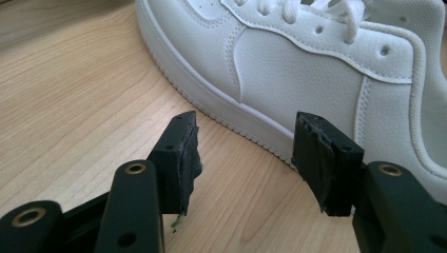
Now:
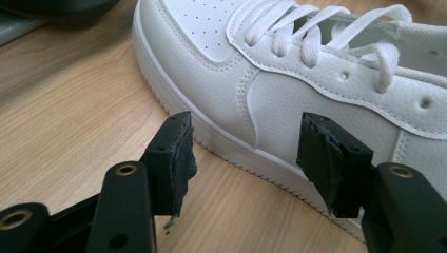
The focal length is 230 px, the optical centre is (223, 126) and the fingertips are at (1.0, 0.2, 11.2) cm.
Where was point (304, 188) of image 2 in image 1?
[283, 146]
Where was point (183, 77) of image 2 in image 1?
[178, 34]
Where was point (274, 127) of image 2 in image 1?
[256, 80]
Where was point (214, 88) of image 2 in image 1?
[205, 43]
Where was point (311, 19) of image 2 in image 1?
out of view
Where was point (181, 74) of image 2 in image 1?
[177, 31]
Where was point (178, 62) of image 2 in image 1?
[174, 20]
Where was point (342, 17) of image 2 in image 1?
out of view
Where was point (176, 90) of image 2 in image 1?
[171, 47]
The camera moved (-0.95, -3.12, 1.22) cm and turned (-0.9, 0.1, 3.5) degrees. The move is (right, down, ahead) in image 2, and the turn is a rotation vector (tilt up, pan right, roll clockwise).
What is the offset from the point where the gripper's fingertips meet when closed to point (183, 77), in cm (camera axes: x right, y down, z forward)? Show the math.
Match in image 1: (178, 34)
Lens distortion: small
Corrected for the turn = (178, 34) rotated by (0.9, -0.1, -3.5) degrees = (172, 33)
Shift in y = 33 - 77 = -44 px
Pixels from centre = 33 - 126 = -93 px
Depth = (focal length × move down - pixels from centre × move ahead) / shift = (230 × (-3.12) - (-93) × 1.22) / (-44) = (-717.6 - (-113.46)) / (-44) = -604.14 / (-44) = 13.7 cm
Right of the camera = (x - centre x) × depth / focal length = (183 - 223) × 13.7 / 230 = -2.4 cm
Down from the camera = (y - centre y) × depth / focal length = (77 - 126) × 13.7 / 230 = -2.9 cm
Offset = (right, down, depth) - fingertips = (-2.4, -2.9, 13.7) - (1.0, 0.2, 11.2) = (-3.4, -3.1, 2.5) cm
Between the fingers? no
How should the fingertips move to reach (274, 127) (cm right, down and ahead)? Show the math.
Match in image 1: (256, 80)
Lens distortion: small
Corrected for the turn = (256, 80) rotated by (0.9, -0.1, -3.5) degrees = (253, 74)
Shift in y = 74 - 127 = -53 px
Pixels from centre = 74 - 126 = -52 px
Depth = (focal length × move down - pixels from centre × move ahead) / shift = (230 × (-3.12) - (-52) × 1.22) / (-53) = (-717.6 - (-63.44)) / (-53) = -654.16 / (-53) = 12.3 cm
Right of the camera = (x - centre x) × depth / focal length = (274 - 223) × 12.3 / 230 = 2.7 cm
Down from the camera = (y - centre y) × depth / focal length = (127 - 126) × 12.3 / 230 = 0.1 cm
Offset = (right, down, depth) - fingertips = (2.7, 0.1, 12.3) - (1.0, 0.2, 11.2) = (1.7, -0.1, 1.1) cm
Between the fingers? maybe
